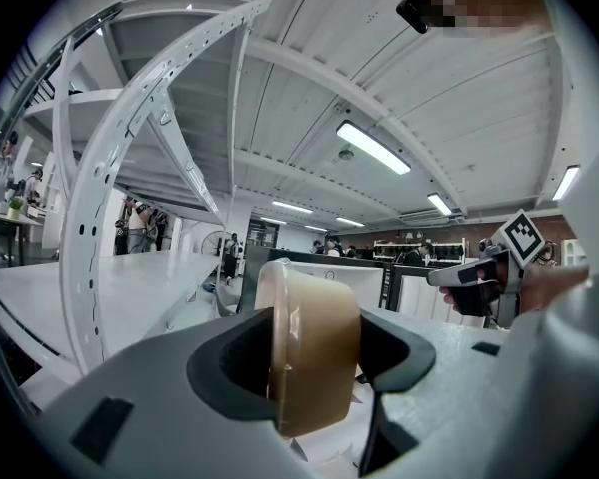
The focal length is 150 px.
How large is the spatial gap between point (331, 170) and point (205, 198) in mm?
2692

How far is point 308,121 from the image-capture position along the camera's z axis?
1.66 meters

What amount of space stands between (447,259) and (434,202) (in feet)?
5.82

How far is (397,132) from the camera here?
1284 millimetres

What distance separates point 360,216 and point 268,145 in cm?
338.5

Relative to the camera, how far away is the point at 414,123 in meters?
1.23

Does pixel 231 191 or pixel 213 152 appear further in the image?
pixel 231 191

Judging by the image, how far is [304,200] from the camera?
14.402 feet

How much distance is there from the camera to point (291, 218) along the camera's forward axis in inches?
186.54

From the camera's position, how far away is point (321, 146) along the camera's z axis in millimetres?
2123

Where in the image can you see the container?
(311, 351)

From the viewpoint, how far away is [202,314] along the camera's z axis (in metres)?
1.09

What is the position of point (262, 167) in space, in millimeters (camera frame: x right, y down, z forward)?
(-712, -1359, 2668)

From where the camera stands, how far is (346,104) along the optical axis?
1.28 m

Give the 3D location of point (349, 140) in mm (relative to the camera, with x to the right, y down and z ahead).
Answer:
(546, -1107, 1444)

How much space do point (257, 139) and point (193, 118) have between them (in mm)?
1824

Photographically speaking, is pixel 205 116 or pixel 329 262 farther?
pixel 205 116

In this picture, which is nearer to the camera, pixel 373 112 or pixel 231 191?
pixel 373 112
